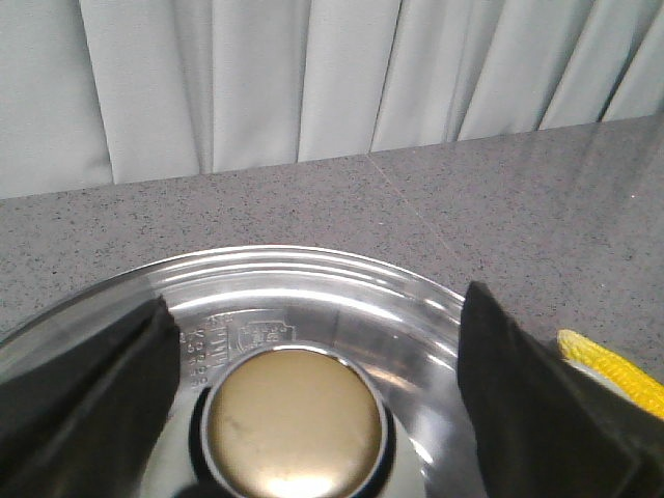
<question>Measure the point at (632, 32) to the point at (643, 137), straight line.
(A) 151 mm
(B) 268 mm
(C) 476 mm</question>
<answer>A</answer>
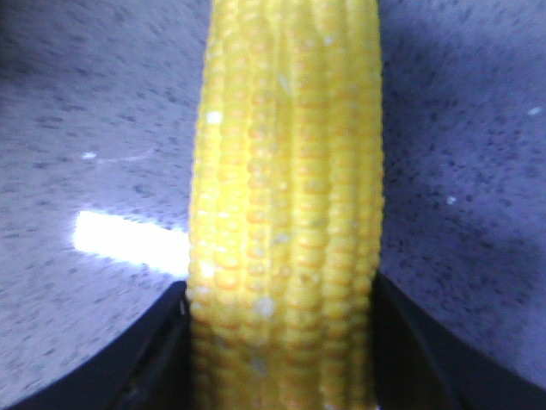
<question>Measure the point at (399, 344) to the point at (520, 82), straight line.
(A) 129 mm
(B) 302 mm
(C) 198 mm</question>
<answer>A</answer>
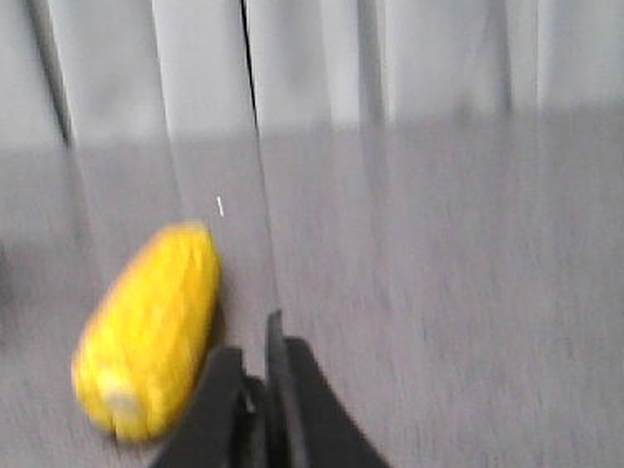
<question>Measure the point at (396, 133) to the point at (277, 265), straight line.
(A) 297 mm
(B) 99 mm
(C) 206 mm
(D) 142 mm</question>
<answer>A</answer>
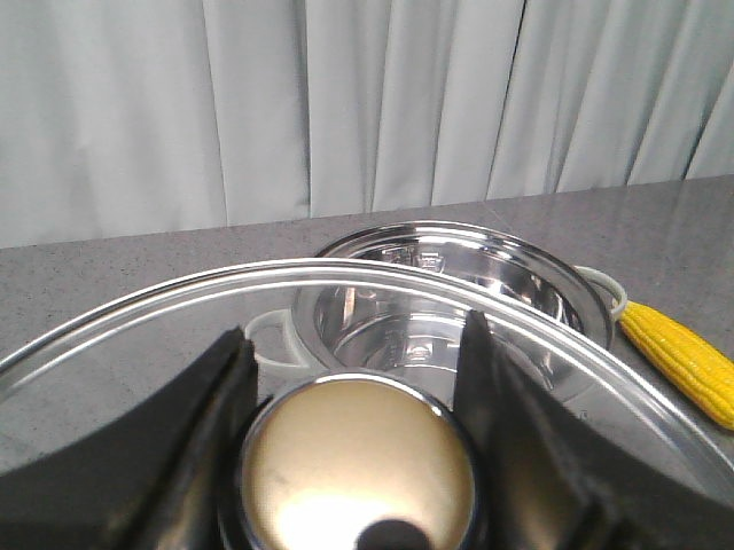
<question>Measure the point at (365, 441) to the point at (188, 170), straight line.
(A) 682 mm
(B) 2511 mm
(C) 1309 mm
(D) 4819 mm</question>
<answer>A</answer>
